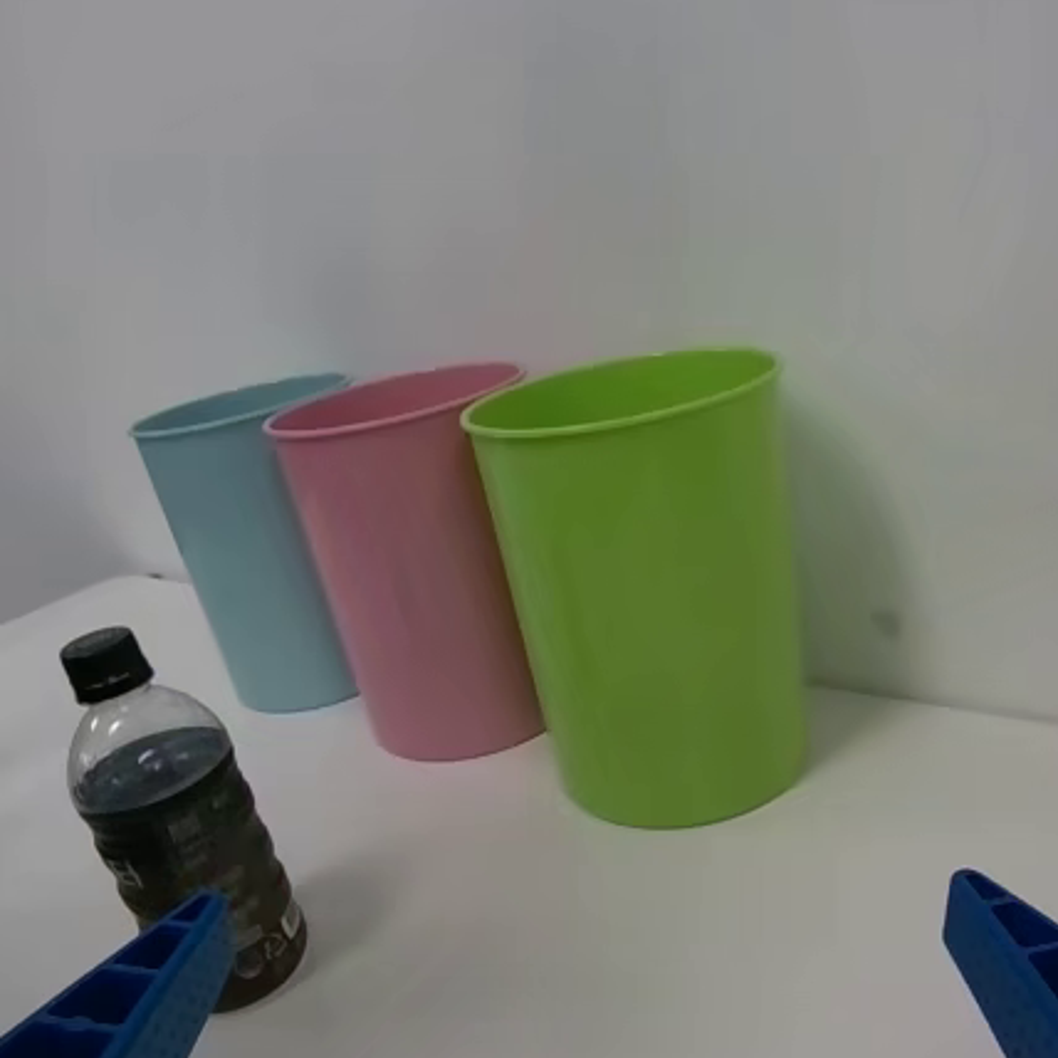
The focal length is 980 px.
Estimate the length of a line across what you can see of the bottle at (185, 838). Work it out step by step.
Actual size ≈ 18.6 cm
Opposite edges: (84, 635), (264, 995)
Size in pixels = √((264 − 84)² + (995 − 635)²) = 402 px
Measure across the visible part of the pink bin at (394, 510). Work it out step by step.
Actual size ≈ 26.5 cm
Opposite edges: (390, 376), (453, 757)
Size in pixels = √((453 − 390)² + (757 − 376)²) = 386 px
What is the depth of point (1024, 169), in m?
0.43
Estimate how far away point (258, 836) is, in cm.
44.6
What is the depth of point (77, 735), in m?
0.41
